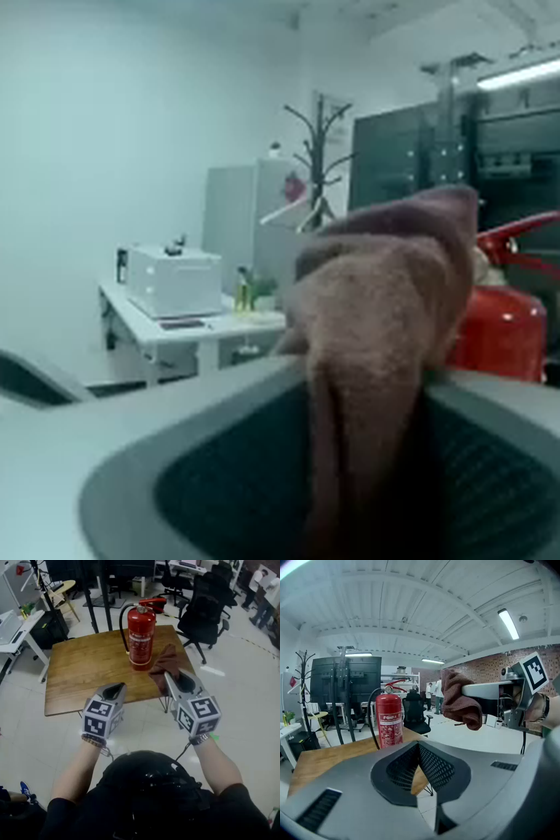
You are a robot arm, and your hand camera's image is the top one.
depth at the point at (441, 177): 1.3 m
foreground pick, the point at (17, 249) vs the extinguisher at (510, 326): the extinguisher at (510, 326)
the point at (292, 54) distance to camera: 2.8 m
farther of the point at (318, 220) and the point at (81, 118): the point at (81, 118)
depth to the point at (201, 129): 2.6 m
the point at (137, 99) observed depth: 2.3 m
